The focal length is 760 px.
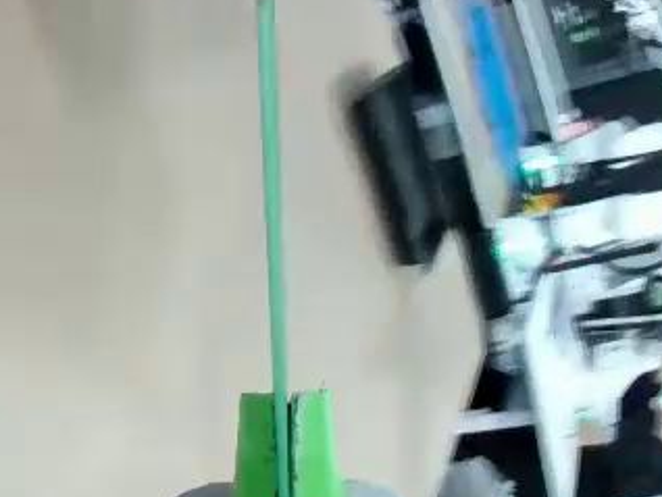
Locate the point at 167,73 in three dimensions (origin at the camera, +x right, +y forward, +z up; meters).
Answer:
(-0.096, 0.430, 0.103)

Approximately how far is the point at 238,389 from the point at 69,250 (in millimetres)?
148

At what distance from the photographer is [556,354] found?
7.135ft

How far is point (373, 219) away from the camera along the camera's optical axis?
693 mm

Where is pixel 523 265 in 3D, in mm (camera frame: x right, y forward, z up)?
(509, 1949, -45)

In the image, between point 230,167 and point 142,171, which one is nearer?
point 142,171

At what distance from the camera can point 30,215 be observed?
307mm

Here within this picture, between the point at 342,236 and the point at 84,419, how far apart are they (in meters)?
0.338

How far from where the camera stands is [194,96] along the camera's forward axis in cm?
45.0

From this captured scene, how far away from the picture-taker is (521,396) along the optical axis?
2096 mm

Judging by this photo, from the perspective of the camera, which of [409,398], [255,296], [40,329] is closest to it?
[40,329]

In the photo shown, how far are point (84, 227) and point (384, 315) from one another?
1.224 feet

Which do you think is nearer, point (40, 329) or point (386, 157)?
point (40, 329)

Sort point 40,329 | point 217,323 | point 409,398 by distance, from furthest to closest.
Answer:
point 409,398
point 217,323
point 40,329

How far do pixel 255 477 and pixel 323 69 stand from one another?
0.564 metres

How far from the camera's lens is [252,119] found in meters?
0.516

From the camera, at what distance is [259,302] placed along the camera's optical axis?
0.475 m

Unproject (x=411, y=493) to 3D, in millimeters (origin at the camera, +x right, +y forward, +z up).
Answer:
(73, 645, -218)

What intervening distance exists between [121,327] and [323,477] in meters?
0.245

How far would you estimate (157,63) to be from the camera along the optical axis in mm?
420

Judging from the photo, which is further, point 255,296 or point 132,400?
point 255,296

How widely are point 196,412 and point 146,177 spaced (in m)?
0.128

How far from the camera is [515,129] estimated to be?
2.375 meters
